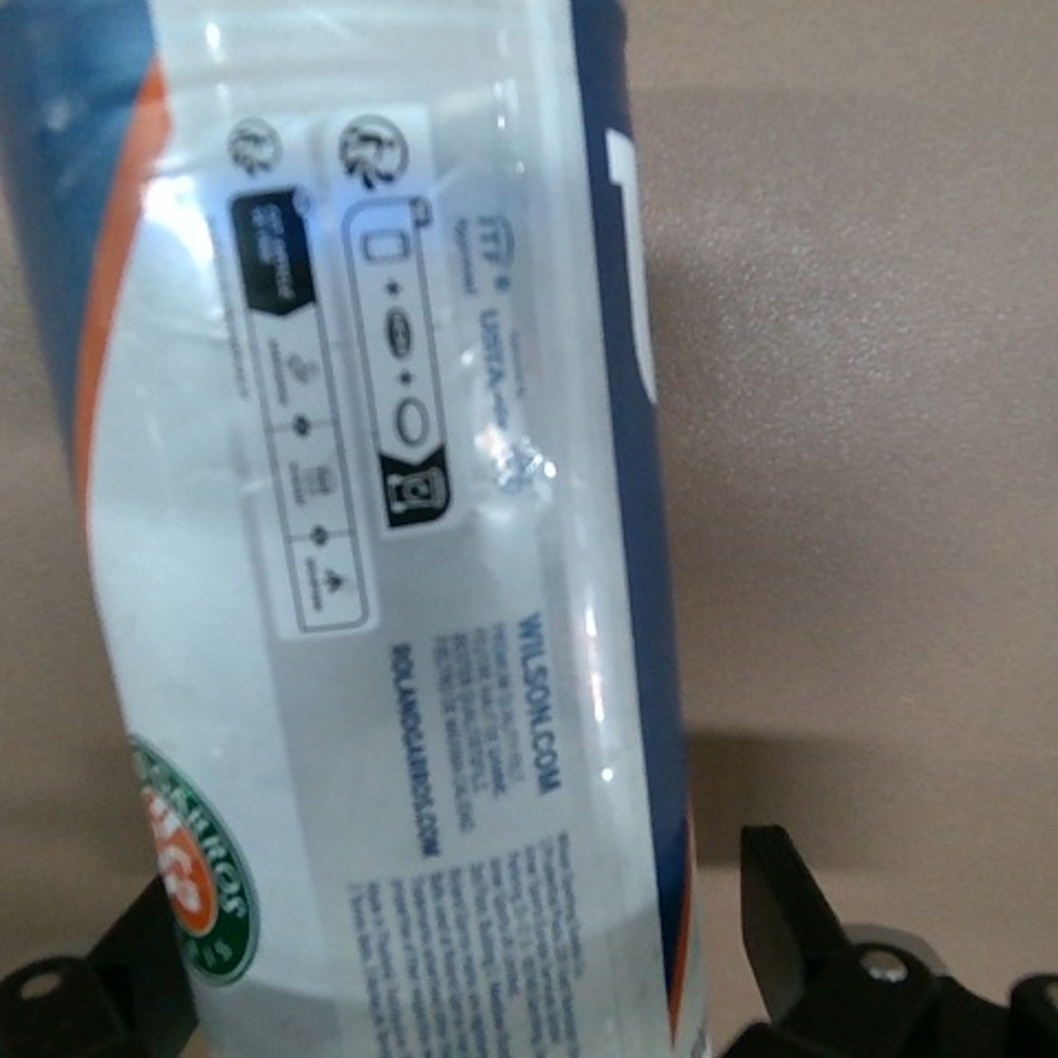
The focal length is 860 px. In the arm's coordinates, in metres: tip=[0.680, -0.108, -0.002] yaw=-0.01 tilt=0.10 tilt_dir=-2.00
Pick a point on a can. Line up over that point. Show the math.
Can: at (366, 554)
Spot straight below the gripper: (491, 841)
Gap right in the image ≈ -0.004 m
Gap up in the image ≈ 0.073 m
Image right, in the arm's axes = (cos(yaw), sin(yaw)) = (cos(-0.01), sin(-0.01)) = (1.000, -0.010)
Image up, in the arm's axes = (-sin(yaw), cos(yaw)) = (0.010, 1.000)
Move = gap right × image right + gap up × image up = -0.004 × (1.000, -0.010) + 0.073 × (0.010, 1.000) = (-0.003, 0.073) m
Goal = tip + move = (0.680, -0.108) + (-0.003, 0.073) = (0.677, -0.035) m
Distance to move = √((-0.003)² + 0.073²) = 0.073 m
Lined up before moving (within 0.02 m)? 0.073 ≥ 0.02, so no
